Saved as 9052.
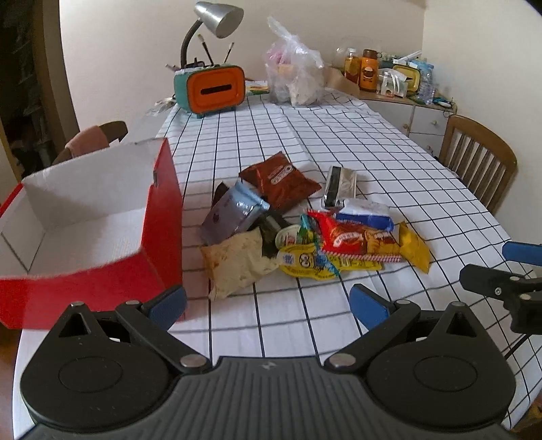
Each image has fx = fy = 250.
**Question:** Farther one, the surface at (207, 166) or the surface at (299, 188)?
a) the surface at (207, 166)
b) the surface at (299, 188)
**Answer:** a) the surface at (207, 166)

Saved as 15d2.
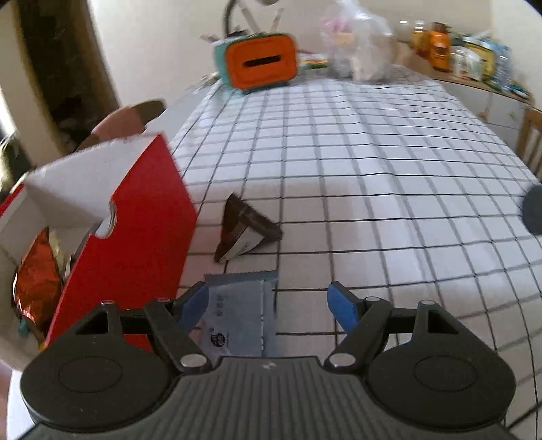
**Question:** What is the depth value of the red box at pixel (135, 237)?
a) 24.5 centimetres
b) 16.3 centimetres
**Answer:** b) 16.3 centimetres

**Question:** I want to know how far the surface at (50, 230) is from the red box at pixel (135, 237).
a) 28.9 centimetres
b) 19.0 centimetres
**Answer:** a) 28.9 centimetres

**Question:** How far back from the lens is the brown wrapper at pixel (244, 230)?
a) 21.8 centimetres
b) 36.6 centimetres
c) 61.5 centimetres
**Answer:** a) 21.8 centimetres

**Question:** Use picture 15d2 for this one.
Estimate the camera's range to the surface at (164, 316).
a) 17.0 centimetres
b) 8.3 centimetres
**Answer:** b) 8.3 centimetres

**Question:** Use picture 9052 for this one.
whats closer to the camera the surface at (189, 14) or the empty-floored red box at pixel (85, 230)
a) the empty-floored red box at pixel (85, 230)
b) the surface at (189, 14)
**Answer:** a) the empty-floored red box at pixel (85, 230)

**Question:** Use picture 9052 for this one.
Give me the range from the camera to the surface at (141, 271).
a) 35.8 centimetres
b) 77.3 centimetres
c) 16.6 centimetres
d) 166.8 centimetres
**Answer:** c) 16.6 centimetres

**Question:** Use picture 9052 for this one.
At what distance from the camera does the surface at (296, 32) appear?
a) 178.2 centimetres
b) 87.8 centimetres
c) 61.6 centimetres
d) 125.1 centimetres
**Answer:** b) 87.8 centimetres

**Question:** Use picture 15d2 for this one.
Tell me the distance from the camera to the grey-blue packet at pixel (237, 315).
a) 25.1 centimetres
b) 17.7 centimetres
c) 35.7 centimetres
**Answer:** b) 17.7 centimetres

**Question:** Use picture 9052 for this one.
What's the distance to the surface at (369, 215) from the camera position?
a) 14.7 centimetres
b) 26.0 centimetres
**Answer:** b) 26.0 centimetres

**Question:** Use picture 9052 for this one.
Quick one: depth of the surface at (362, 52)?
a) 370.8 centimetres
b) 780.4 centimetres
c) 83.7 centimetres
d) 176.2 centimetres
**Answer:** c) 83.7 centimetres

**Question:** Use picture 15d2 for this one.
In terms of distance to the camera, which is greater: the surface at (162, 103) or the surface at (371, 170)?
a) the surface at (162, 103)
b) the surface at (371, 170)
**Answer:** a) the surface at (162, 103)

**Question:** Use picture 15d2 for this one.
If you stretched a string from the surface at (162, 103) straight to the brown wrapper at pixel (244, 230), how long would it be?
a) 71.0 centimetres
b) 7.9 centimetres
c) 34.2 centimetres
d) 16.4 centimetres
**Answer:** a) 71.0 centimetres

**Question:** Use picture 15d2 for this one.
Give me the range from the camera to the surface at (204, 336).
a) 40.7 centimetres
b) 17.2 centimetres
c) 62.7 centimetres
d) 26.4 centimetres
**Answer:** b) 17.2 centimetres

